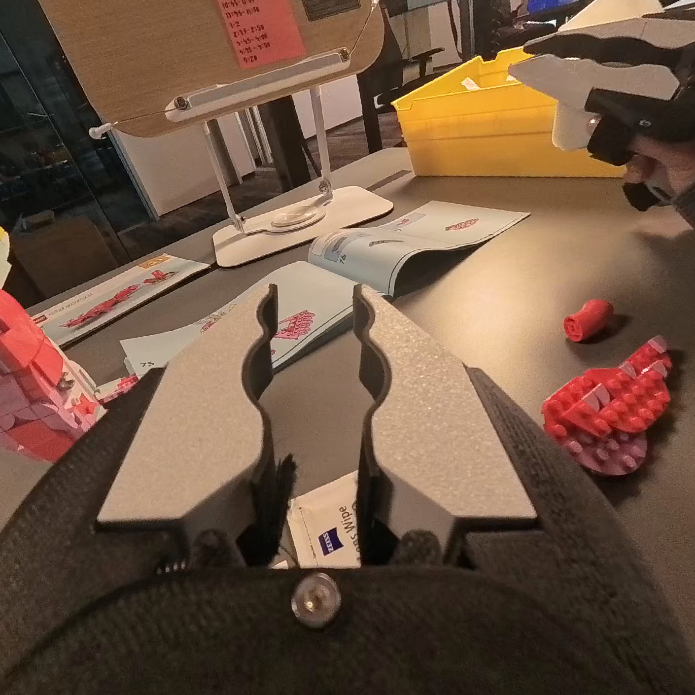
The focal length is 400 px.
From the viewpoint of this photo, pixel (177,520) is 0.06 metres away.
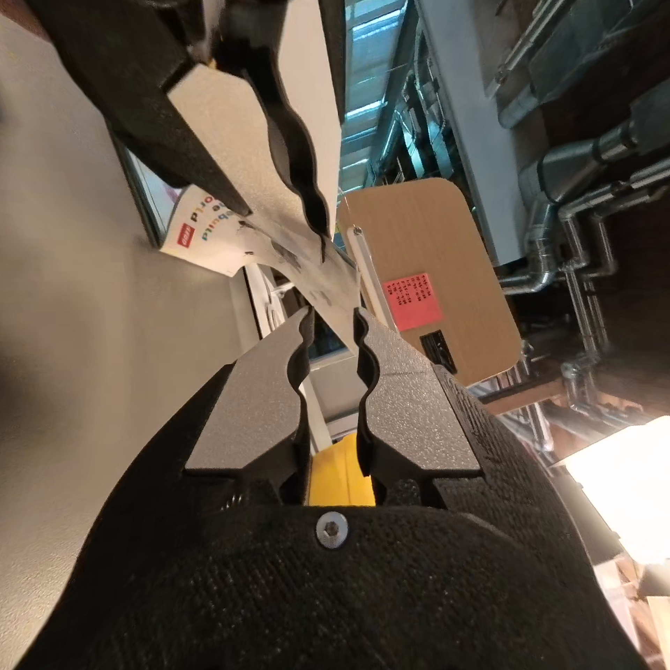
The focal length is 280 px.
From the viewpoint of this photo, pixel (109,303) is 0.13 metres away.
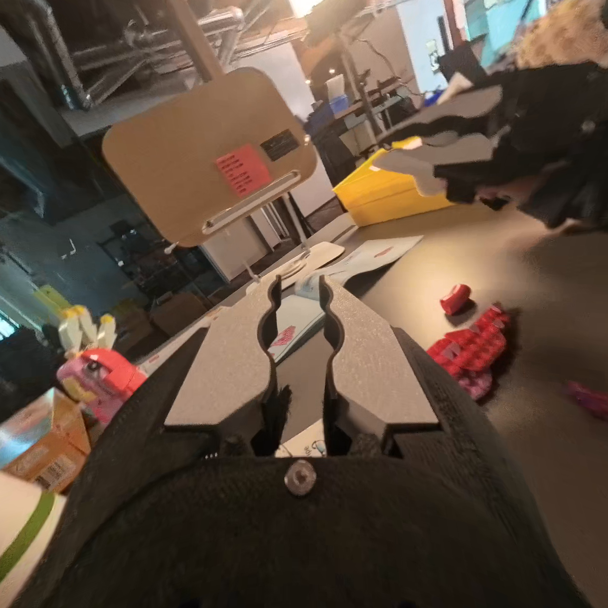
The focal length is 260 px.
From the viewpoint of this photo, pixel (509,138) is 0.19 metres away.
